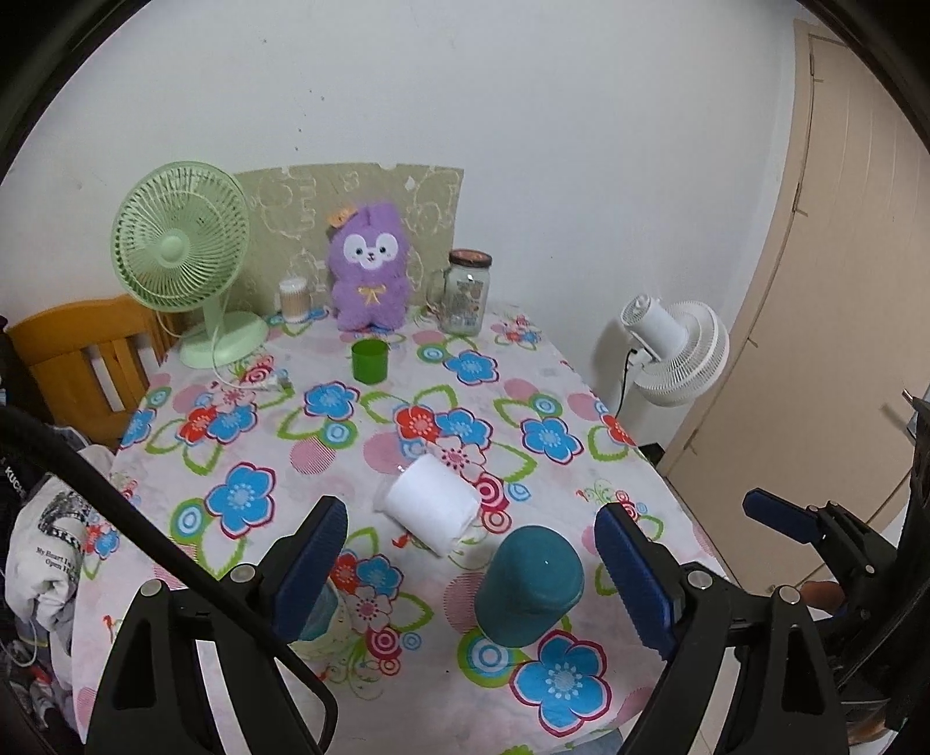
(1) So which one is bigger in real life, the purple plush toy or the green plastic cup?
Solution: purple plush toy
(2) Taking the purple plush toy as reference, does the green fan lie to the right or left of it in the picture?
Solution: left
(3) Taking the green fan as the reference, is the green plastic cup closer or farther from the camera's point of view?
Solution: farther
